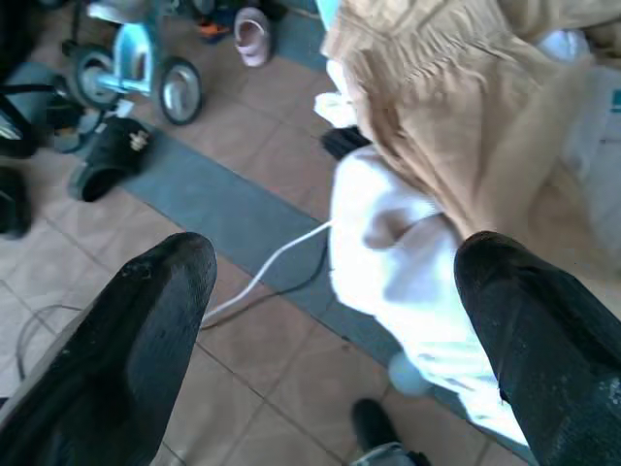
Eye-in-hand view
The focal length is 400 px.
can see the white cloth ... True
